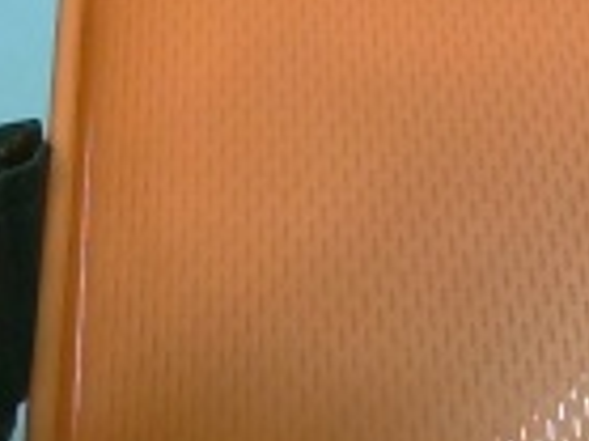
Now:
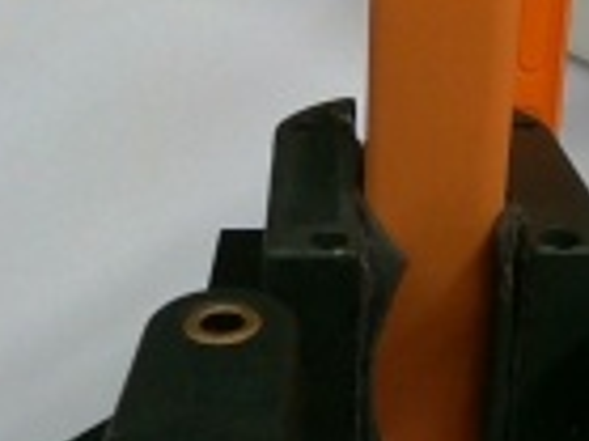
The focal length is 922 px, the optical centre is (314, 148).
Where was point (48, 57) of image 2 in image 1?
out of view
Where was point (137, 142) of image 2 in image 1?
out of view
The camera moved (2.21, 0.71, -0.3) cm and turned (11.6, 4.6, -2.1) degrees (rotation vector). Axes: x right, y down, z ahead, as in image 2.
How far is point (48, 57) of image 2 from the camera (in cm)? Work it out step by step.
In image 1: out of view, so can't triangulate
Estimated depth ≈ 36.0 cm
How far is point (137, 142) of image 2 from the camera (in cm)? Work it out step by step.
In image 1: out of view, so can't triangulate
Estimated depth ≈ 32.0 cm
